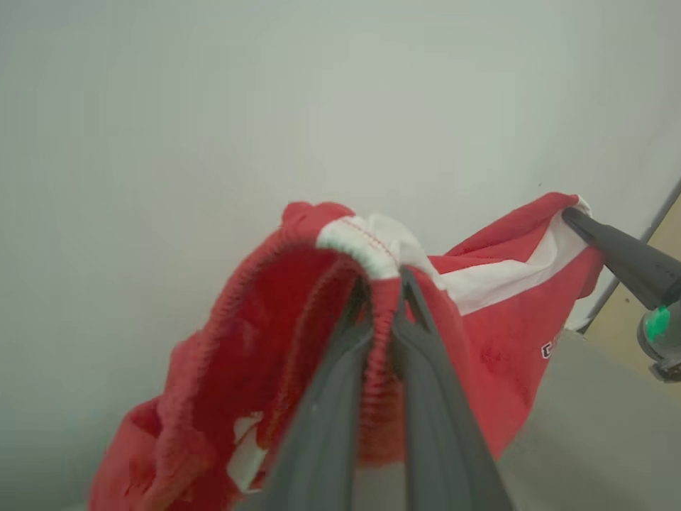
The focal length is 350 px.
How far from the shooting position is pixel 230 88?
0.228 m

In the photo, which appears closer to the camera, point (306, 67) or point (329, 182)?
point (306, 67)

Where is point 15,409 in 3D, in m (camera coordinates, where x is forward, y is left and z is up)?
(0.243, 0.224, -0.106)

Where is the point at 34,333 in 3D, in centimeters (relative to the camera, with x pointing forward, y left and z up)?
(23.0, 19.5, -5.0)

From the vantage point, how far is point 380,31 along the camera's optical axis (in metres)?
0.261

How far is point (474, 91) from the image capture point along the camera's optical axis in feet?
1.104

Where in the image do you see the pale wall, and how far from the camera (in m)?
(208, 107), 0.227 m

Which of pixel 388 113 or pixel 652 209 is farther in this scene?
pixel 652 209

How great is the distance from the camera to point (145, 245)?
0.244 meters

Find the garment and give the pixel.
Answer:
(493, 333)

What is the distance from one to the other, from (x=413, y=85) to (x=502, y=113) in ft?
0.462

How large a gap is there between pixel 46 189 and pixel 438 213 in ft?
1.101

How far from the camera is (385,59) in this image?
0.273m

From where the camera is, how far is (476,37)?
308 mm

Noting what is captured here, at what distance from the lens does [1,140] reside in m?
0.184

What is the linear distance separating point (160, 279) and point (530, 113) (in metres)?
0.432

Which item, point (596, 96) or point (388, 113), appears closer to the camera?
point (388, 113)

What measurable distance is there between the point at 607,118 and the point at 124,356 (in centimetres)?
69.7

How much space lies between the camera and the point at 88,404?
271 mm
